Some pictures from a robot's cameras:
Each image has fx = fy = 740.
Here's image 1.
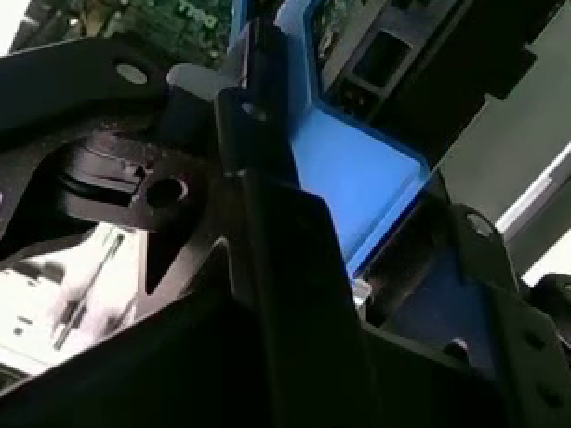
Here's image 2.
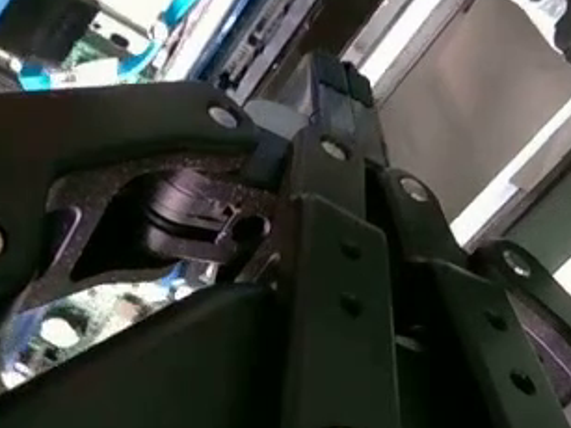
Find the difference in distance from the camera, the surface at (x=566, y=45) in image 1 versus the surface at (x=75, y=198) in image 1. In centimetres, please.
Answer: 30.3 cm
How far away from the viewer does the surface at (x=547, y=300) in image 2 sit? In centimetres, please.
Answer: 11.5 cm
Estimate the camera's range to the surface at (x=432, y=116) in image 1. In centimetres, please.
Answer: 13.3 cm
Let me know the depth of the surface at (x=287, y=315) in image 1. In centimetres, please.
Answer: 7.9 cm
